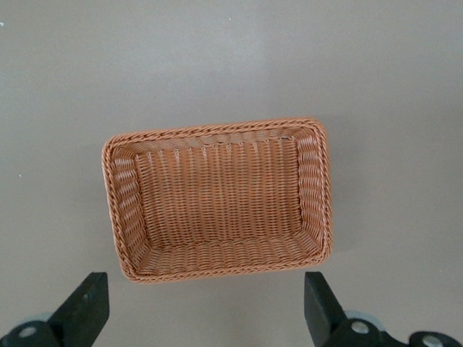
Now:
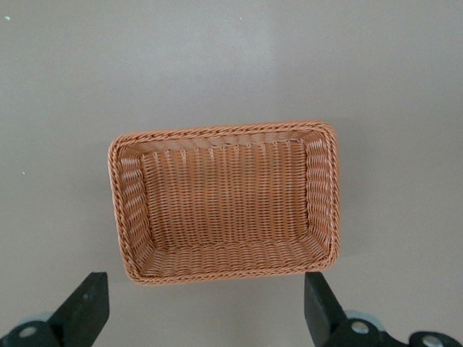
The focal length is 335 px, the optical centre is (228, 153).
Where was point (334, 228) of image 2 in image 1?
[326, 223]
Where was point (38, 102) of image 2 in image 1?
[33, 105]
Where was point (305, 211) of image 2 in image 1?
[298, 207]
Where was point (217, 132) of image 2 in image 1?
[208, 130]
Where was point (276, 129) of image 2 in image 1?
[267, 127]
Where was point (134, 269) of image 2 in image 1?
[130, 268]
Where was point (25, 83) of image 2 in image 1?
[20, 87]
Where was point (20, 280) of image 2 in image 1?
[19, 281]
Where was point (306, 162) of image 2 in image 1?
[298, 159]
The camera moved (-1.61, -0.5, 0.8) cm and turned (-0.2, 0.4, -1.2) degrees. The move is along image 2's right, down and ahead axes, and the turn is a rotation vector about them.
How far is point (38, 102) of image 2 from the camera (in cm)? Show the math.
Same point in image 1: (33, 105)
Lens distortion: small
Corrected for the turn = (33, 105) rotated by (0.2, -0.4, 1.2) degrees = (31, 99)
Shift in x = 31 - 38 = -7 px, too small to triangulate
Depth by eye ~ 53.1 cm
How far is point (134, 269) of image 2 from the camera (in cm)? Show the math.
Same point in image 1: (130, 268)
Lens distortion: small
Corrected for the turn = (130, 268) rotated by (0.2, -0.4, 1.2) degrees = (125, 265)
Shift in x = 125 - 134 = -9 px, too small to triangulate
Depth by eye ~ 52.6 cm
